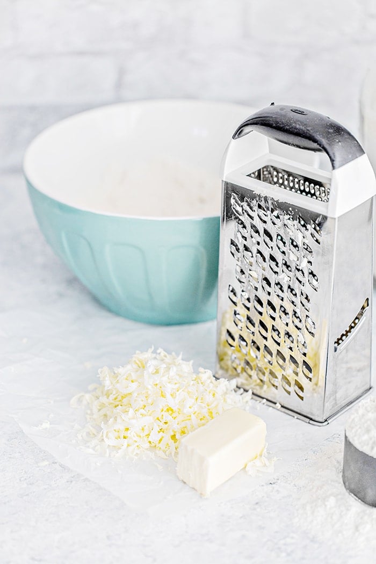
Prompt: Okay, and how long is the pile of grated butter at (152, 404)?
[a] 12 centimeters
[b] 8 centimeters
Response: [a]

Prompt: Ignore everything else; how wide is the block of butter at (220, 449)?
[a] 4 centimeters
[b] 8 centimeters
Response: [a]

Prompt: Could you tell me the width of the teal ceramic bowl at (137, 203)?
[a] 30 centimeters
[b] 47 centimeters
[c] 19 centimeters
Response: [c]

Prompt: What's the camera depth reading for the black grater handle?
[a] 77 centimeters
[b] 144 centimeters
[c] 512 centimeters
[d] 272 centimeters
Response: [a]

